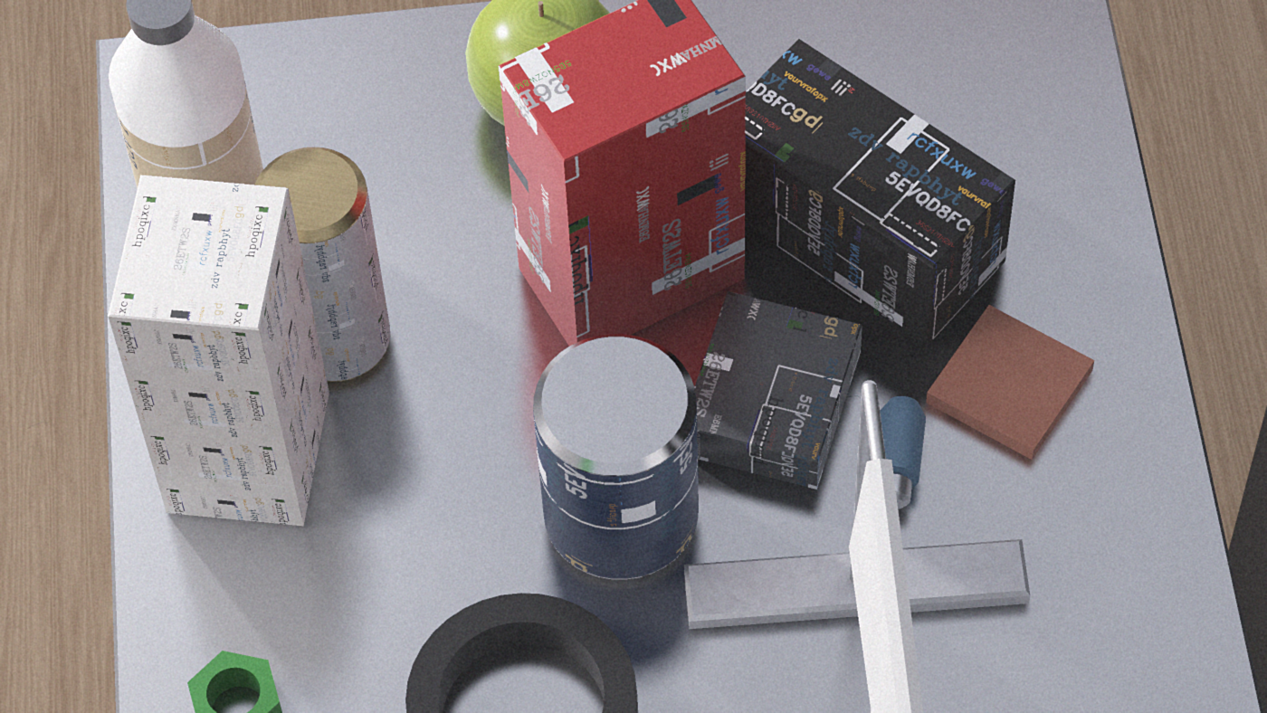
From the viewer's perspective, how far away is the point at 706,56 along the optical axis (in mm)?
1574

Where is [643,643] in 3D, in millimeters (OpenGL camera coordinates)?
(4, -135, -1617)

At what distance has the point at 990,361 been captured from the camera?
1680 mm

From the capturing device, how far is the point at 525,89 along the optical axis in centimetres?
156.8

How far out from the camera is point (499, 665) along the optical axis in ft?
5.293

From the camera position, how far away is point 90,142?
2.687 metres

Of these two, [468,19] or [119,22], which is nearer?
[468,19]

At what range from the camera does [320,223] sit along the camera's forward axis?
1582 mm

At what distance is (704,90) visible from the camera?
156.5 centimetres

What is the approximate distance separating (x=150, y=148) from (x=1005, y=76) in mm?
445

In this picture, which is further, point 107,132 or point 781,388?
point 107,132

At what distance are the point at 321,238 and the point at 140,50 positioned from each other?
12.6 cm

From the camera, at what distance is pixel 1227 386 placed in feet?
8.364

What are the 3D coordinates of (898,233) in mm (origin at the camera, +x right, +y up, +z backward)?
(126, 58, -1642)

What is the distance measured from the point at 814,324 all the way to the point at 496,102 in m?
0.199

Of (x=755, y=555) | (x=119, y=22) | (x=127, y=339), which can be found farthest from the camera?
(x=119, y=22)
